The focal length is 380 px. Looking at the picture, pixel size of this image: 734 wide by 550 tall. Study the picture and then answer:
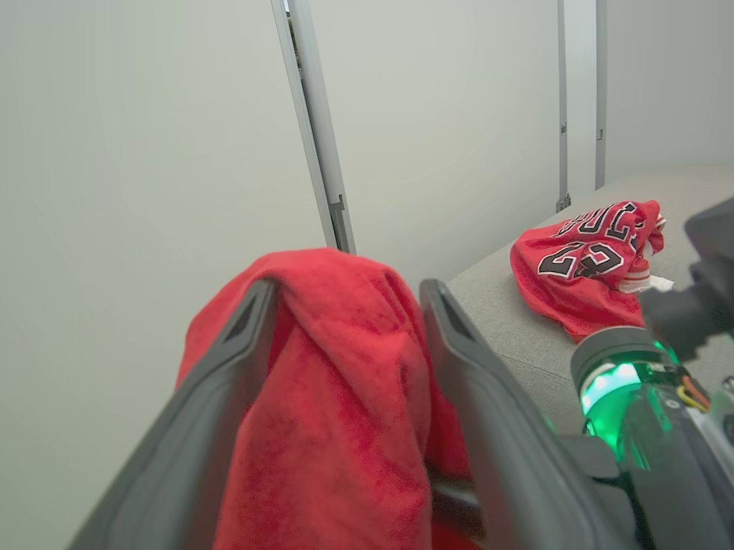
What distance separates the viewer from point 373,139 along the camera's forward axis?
81.3 cm

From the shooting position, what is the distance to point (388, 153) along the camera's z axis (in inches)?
33.41

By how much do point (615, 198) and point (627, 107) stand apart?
1.997ft

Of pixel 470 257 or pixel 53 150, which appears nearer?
pixel 53 150

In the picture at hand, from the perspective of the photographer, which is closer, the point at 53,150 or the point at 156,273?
the point at 53,150

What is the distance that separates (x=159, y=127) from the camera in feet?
1.771

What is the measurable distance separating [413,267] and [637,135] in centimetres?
91.5

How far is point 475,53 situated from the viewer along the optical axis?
0.979 metres

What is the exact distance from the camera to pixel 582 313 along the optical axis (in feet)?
1.452

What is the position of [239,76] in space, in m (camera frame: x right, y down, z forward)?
(-0.211, -0.333, 0.603)

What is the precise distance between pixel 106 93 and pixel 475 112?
0.876 metres

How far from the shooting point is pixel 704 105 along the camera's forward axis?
1.026 meters

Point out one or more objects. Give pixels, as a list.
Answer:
- red garment (329, 397)

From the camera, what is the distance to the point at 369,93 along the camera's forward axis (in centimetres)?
78.0

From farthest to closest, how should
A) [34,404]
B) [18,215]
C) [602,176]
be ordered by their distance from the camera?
[602,176] → [34,404] → [18,215]

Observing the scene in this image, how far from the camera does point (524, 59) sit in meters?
1.135

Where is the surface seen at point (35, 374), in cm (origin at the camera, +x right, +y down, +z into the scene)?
(-45.8, 13.9, 49.5)

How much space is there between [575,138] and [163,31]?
1.389 meters
